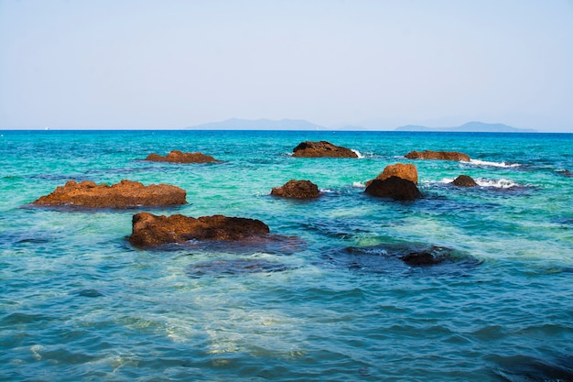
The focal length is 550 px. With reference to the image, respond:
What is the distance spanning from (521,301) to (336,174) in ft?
81.9

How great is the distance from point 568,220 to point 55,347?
53.6 feet

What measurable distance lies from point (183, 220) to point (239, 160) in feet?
106

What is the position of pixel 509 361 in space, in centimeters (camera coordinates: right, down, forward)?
(305, 233, 752)

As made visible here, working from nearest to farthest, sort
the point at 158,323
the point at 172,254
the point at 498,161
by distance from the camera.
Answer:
the point at 158,323
the point at 172,254
the point at 498,161

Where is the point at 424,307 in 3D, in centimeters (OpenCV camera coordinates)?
(240, 202, 956)

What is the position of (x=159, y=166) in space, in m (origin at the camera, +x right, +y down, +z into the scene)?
(-9.12, -1.78, 39.53)

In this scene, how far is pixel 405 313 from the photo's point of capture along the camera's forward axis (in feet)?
30.4

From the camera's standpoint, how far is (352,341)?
818 centimetres

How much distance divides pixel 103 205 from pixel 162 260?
8.51 m

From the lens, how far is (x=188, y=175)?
3306 centimetres

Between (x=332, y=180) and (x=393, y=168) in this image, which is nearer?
(x=393, y=168)

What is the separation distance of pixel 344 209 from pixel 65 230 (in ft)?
32.0

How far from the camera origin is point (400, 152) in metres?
64.2

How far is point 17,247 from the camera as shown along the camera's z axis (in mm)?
13773

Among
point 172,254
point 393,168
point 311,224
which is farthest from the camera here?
point 393,168

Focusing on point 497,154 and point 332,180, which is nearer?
point 332,180

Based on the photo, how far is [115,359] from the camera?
7555 mm

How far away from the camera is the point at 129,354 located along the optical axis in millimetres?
7699

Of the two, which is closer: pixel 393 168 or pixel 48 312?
pixel 48 312

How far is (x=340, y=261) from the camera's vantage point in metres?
12.7

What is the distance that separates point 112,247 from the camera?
45.5ft

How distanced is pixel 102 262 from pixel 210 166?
27912mm
